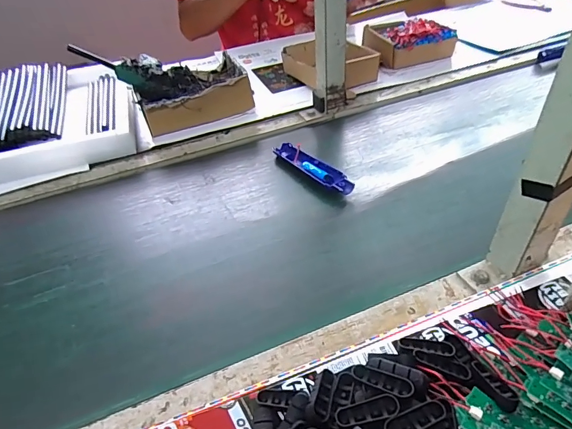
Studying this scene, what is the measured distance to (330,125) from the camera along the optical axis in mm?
772

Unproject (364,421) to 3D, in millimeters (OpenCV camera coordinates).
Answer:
(59, 156, 308)

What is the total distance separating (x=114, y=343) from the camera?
0.438 m

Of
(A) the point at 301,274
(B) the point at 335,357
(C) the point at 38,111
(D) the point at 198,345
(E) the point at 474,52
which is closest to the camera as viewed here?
(B) the point at 335,357

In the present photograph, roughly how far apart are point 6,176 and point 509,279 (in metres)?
0.767

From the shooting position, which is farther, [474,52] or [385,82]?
[474,52]

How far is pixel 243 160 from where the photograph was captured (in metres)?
0.703

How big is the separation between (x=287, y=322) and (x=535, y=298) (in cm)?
26.4

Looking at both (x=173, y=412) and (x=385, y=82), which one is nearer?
(x=173, y=412)

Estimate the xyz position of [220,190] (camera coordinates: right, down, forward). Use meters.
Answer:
(-0.103, -0.037, 0.640)

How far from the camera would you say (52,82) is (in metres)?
0.884

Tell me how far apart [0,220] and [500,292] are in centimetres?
71.1

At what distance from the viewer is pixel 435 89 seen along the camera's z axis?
861 mm

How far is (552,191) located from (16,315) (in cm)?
58.7

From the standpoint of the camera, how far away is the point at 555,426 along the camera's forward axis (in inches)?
12.52

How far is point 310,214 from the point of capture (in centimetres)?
58.6

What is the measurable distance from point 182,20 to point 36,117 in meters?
0.554

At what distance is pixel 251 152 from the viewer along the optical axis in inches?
28.46

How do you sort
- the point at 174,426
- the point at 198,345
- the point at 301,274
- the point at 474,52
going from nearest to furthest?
1. the point at 174,426
2. the point at 198,345
3. the point at 301,274
4. the point at 474,52

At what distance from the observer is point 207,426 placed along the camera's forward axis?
1.156 ft

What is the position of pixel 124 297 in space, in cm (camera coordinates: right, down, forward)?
(-19.2, 9.8, 48.3)

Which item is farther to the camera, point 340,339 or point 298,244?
point 298,244

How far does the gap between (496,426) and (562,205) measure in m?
0.220
